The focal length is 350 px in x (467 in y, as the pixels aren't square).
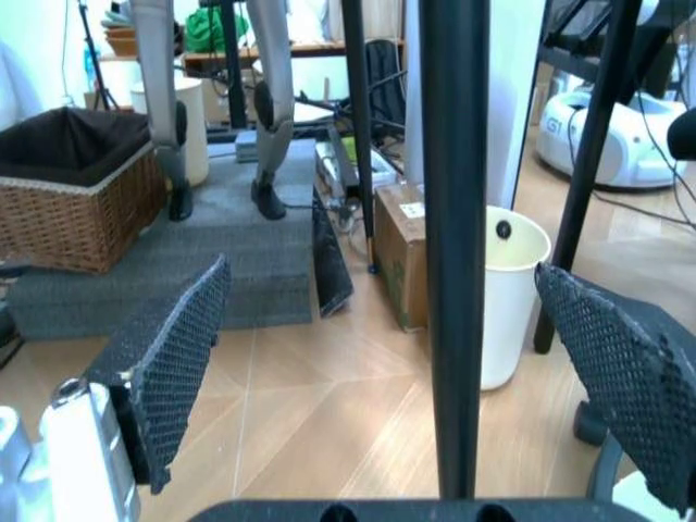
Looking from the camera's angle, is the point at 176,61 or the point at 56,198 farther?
the point at 176,61

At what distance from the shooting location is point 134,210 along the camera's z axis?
3.342 feet

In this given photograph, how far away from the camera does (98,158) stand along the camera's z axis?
3.836ft

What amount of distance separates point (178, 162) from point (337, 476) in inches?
30.88

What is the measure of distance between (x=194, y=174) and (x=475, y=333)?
1252 mm

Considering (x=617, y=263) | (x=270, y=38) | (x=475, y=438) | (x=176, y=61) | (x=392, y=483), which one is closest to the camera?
(x=475, y=438)

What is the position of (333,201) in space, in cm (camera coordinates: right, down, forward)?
(-4.5, -16.1, 128.7)

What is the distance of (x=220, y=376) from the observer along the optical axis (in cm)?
81.1

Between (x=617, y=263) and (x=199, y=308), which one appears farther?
(x=617, y=263)

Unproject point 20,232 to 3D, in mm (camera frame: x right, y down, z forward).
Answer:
(-806, -51, 859)

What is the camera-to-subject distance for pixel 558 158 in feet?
5.383

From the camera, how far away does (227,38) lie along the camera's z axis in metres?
1.627

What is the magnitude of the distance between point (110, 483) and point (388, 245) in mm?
915

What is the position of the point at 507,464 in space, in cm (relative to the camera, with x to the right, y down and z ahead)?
(29.9, 28.4, 64.5)

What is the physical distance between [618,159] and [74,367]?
76.43 inches

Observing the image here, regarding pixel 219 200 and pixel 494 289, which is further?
pixel 219 200

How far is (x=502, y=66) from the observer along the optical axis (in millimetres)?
767

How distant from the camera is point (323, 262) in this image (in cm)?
104.4

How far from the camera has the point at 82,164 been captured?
1.170 metres

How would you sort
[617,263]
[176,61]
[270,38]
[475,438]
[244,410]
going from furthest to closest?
[176,61]
[617,263]
[270,38]
[244,410]
[475,438]

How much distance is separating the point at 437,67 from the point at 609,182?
1629mm

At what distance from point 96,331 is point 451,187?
99.4 centimetres

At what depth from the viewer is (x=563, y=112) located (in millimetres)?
1623
